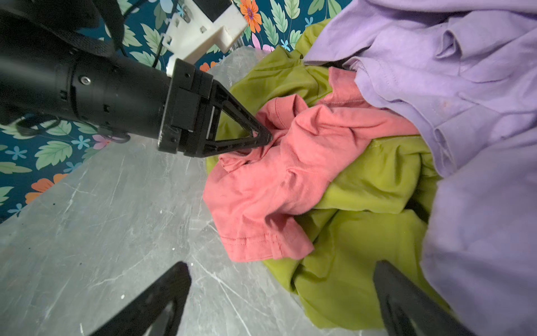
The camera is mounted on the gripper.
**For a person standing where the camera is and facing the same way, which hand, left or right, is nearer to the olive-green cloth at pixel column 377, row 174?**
right

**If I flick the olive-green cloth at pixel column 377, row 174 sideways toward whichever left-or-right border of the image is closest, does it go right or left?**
right

